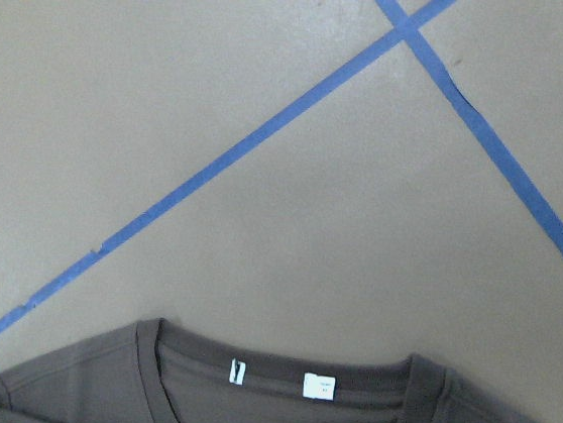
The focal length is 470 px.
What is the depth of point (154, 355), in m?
0.320
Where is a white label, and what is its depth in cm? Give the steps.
Position in the image: (319, 386)
Opposite edges: (304, 384), (333, 389)
Apparent span = √((333 − 304)² + (389 − 384)²) = 29 px
Real span ≈ 1.8 cm
Depth = focal length × real span ÷ apparent span = 470 × 1.8 ÷ 29 = 29.2 cm
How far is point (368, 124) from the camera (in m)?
0.290
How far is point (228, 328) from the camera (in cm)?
30.6
